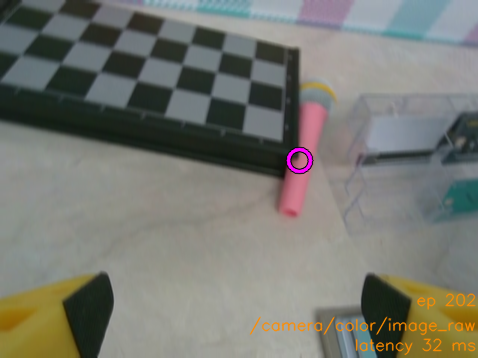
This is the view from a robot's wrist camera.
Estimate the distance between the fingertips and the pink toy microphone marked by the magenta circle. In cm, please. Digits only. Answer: 23.0
